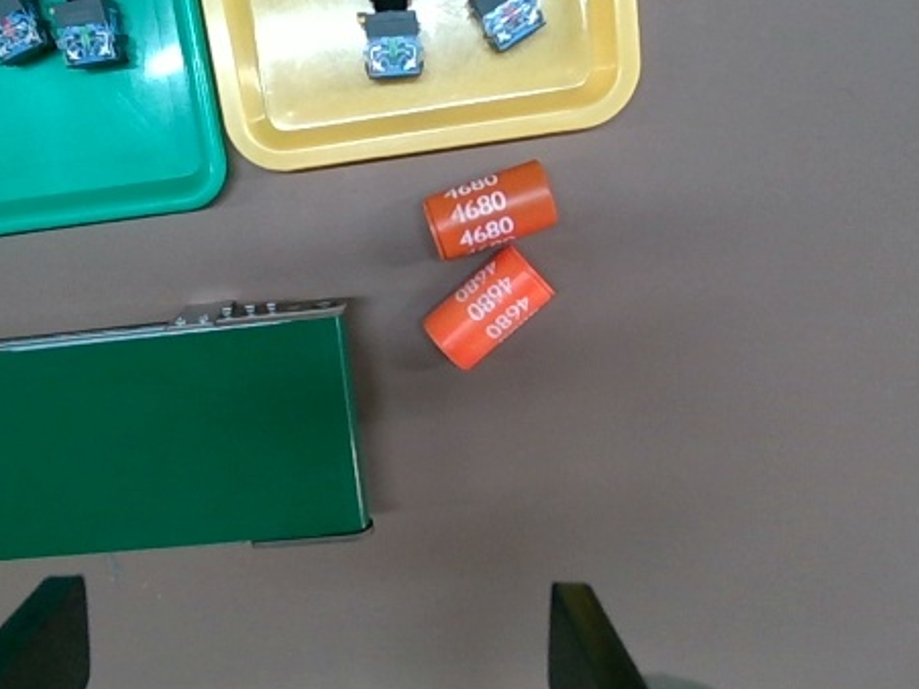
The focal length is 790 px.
Set the gripper width for the orange cylinder located at (506, 292): how wide is it?
Approx. 45mm.
From the image, estimate how long the orange cylinder located at (506, 292) really is.
Approx. 80mm.
From the camera, how far is the orange cylinder located at (506, 292)?
Approx. 520mm.
